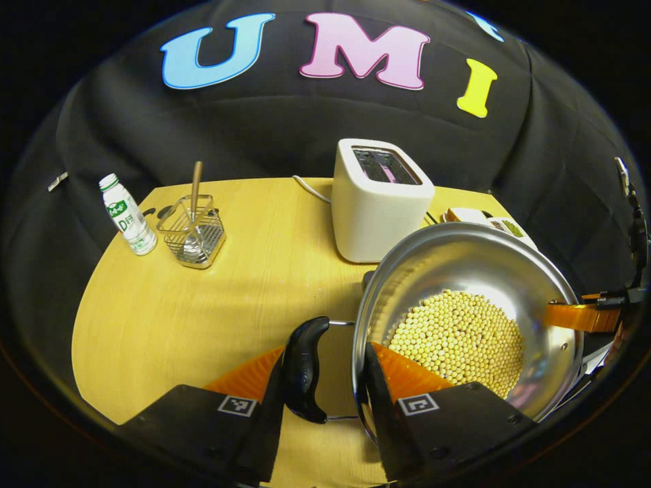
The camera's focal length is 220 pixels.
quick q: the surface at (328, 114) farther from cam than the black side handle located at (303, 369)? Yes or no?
yes
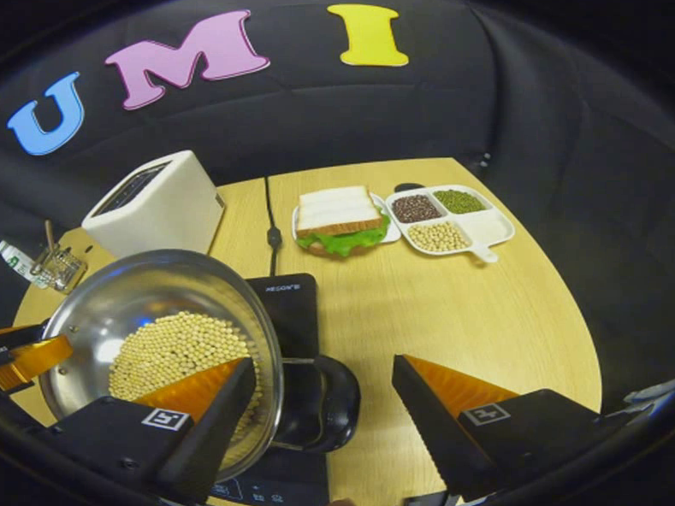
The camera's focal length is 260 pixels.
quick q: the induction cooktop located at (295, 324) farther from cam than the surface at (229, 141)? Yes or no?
no
